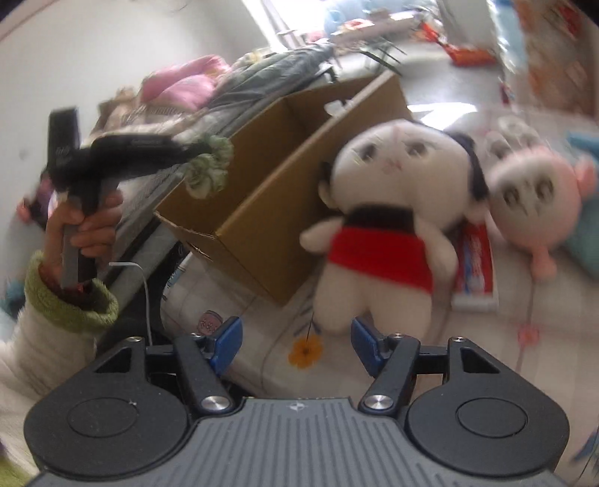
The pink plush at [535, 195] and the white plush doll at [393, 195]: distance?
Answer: 125 millimetres
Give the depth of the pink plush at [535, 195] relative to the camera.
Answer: 161 millimetres
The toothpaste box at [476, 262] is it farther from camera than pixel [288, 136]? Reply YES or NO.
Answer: NO
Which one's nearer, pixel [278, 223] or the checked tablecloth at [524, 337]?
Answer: the checked tablecloth at [524, 337]
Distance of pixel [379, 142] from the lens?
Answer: 220 millimetres
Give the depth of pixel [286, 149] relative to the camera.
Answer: 548 millimetres
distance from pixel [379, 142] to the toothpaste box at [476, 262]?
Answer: 136 millimetres
